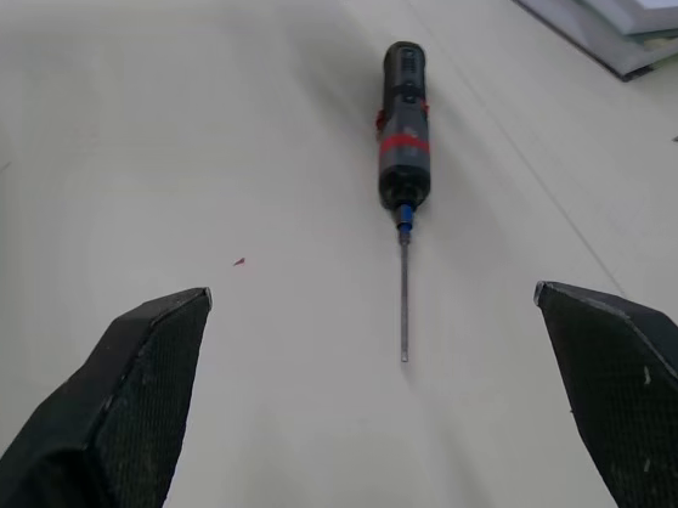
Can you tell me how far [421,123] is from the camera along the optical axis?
1.044ft

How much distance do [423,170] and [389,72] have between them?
0.103 meters

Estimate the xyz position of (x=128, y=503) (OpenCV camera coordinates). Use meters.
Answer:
(-0.028, 0.034, 0.063)

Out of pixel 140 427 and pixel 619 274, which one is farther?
pixel 619 274

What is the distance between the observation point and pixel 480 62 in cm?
42.1

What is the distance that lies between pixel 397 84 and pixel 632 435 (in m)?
0.306

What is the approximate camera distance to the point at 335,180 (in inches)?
12.28

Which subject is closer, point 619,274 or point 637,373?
point 637,373

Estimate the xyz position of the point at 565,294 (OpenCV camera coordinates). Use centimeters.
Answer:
(4.4, 0.8, 9.3)

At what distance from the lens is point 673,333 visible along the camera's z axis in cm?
7.1

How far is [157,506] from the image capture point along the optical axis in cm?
7.4

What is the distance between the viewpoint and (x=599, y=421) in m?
0.080

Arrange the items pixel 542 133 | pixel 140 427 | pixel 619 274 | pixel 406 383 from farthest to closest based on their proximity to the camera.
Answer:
pixel 542 133 → pixel 619 274 → pixel 406 383 → pixel 140 427

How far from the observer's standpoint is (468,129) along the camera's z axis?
1.198ft

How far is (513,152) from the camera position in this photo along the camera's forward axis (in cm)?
36.0

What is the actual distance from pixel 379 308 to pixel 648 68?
15.67 inches

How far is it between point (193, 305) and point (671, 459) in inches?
3.12

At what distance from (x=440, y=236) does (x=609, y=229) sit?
5.01 inches

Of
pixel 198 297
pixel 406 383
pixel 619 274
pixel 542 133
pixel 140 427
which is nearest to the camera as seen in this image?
pixel 140 427

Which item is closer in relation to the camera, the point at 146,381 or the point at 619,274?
the point at 146,381

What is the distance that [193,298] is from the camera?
9.3 cm

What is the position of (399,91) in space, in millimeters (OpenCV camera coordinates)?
(42, -113, 334)
